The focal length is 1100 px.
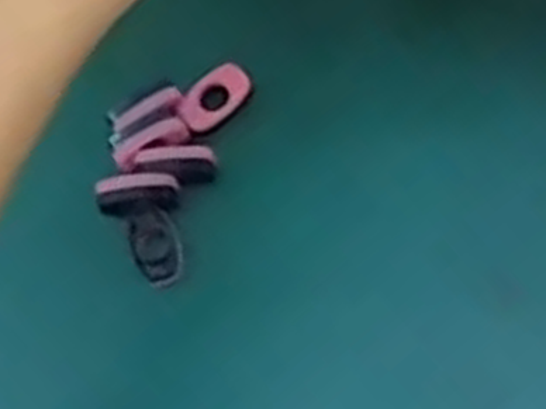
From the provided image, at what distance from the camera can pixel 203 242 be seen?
0.478 m

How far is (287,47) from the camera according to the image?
0.476 m

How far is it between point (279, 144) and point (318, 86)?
30mm

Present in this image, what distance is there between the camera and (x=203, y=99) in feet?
1.571

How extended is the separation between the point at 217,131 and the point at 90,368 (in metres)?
0.113

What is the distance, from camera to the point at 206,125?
1.563ft

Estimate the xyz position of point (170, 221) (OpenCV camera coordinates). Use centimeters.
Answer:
(-4.1, 0.7, 46.3)

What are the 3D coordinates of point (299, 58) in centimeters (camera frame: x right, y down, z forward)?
(1.2, -6.3, 47.6)

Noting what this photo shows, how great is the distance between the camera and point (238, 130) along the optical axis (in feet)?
1.569

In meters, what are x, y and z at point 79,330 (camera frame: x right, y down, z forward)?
(-0.079, 0.053, 0.473)

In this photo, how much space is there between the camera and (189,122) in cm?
47.6

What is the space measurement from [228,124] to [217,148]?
1.1cm

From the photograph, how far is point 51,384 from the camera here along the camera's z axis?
47.1 cm

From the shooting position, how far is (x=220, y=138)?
1.570ft

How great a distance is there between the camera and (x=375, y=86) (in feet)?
1.564

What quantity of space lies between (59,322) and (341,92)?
15.3cm
